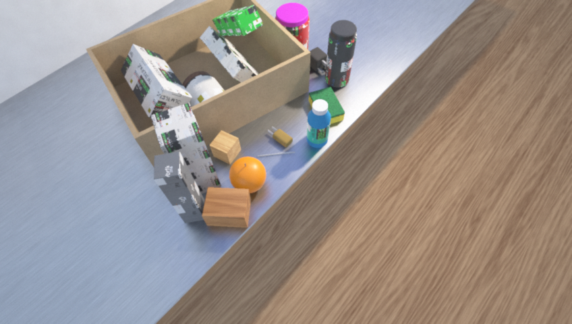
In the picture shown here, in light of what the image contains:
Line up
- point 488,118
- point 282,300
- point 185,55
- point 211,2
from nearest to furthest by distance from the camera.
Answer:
point 211,2 → point 185,55 → point 282,300 → point 488,118

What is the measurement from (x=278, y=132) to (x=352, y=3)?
1.744 feet

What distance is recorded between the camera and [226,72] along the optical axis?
2.935ft

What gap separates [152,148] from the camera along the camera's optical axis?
0.689 metres

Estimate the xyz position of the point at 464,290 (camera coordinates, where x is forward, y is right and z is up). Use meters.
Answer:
(1.229, 0.626, -0.451)

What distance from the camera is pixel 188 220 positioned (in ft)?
2.211

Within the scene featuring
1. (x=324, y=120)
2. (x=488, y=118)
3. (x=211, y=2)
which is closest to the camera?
(x=324, y=120)

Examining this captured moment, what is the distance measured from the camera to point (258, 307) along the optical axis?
121.6 cm

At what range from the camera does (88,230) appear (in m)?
0.680

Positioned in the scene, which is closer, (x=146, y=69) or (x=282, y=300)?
(x=146, y=69)

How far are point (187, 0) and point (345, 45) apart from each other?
0.587m

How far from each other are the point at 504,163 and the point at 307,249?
93.3 centimetres

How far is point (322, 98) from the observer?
0.806 m

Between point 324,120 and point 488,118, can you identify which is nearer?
point 324,120

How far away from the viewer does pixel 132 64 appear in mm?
797

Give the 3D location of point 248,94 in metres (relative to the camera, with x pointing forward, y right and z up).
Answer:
(0.738, -0.079, 0.143)

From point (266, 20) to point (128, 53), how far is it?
33.2cm

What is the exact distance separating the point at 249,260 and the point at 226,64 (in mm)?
777

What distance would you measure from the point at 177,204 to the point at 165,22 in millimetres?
472

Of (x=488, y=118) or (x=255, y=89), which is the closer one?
(x=255, y=89)

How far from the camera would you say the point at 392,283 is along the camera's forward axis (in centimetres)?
124.8

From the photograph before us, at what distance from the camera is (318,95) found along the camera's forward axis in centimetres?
81.2

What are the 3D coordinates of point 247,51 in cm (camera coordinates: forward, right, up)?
(93.4, -10.4, 29.4)
